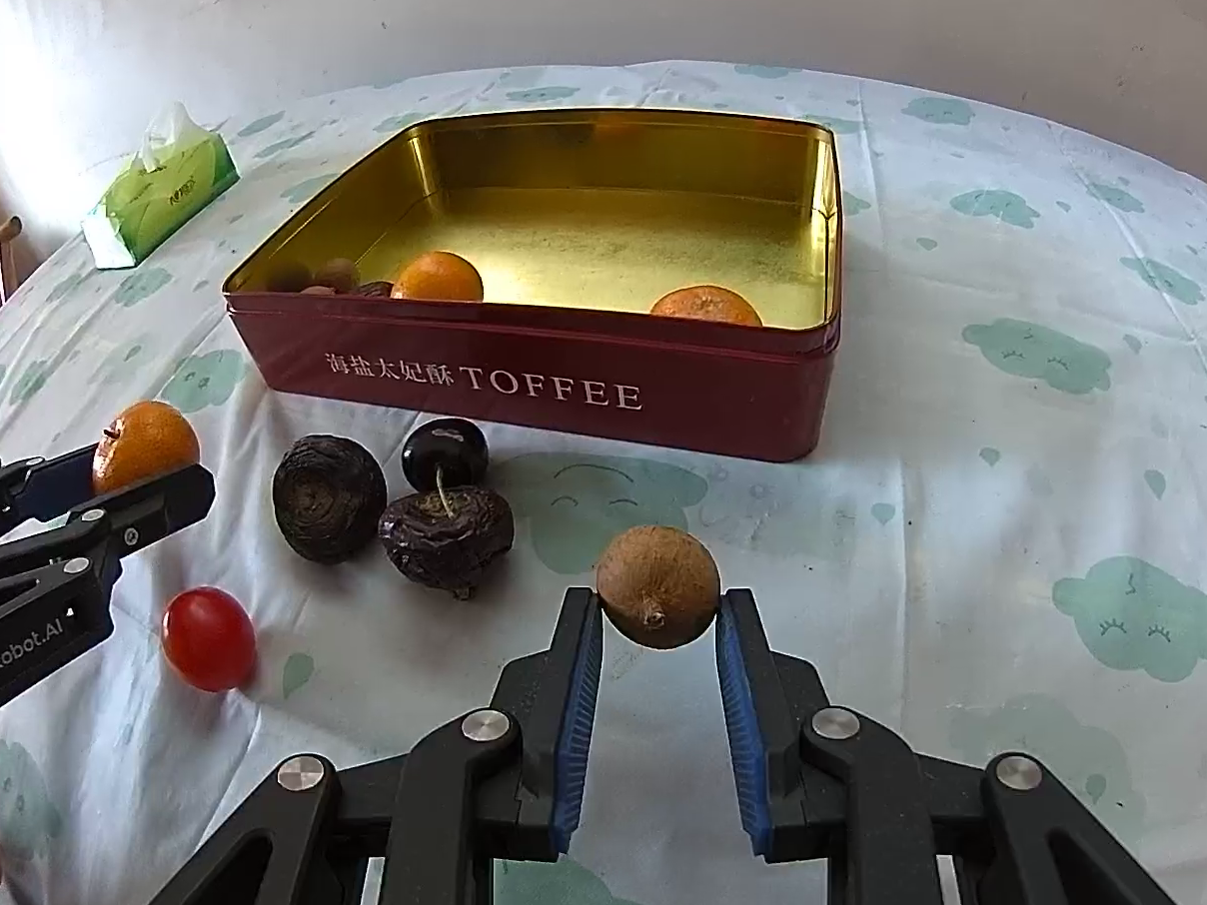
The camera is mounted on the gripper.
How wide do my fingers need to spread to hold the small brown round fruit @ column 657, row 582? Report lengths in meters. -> About 0.024 m across.
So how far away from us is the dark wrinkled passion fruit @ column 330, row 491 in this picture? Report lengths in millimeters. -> Roughly 165 mm from the viewpoint.
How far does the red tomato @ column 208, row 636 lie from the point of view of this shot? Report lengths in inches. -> It's 5.3 in away.
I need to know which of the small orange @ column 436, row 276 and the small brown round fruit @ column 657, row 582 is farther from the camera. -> The small orange is more distant.
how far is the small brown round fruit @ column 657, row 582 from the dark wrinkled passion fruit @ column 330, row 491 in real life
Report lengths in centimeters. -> Somewhere around 11.2 cm.
